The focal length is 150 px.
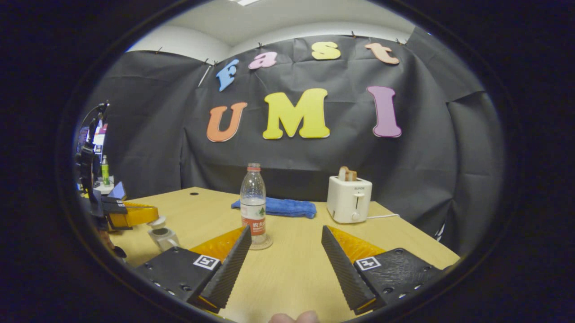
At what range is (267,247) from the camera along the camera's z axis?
284mm

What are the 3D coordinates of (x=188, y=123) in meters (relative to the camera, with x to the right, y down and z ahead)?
(-0.816, -0.358, 0.952)

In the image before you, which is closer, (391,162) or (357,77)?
(391,162)

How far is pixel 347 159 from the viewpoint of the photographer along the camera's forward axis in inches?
23.09

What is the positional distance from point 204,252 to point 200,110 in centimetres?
120.8

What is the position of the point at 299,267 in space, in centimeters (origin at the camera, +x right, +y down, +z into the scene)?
(2.3, 23.5, 21.1)

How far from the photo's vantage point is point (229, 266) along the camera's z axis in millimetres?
67

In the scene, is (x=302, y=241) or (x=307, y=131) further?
(x=307, y=131)

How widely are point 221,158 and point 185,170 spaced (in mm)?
431

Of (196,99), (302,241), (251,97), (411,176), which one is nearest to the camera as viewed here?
(302,241)

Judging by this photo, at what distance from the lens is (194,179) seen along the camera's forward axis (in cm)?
90.7

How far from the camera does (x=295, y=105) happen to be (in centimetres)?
69.1

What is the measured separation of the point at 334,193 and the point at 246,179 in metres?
0.324

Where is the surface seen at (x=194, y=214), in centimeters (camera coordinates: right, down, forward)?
(-34.3, 22.1, 41.9)

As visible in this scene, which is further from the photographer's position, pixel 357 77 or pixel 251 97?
pixel 251 97

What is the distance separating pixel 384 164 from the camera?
20.73 inches

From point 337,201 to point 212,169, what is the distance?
30.00 inches

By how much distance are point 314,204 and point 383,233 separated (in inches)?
12.98

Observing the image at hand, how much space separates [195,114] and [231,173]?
693 mm

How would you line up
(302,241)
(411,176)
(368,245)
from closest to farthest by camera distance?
(368,245) → (302,241) → (411,176)

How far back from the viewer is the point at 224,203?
0.599m

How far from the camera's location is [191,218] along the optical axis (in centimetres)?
38.9

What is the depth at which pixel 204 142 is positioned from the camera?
0.859 m
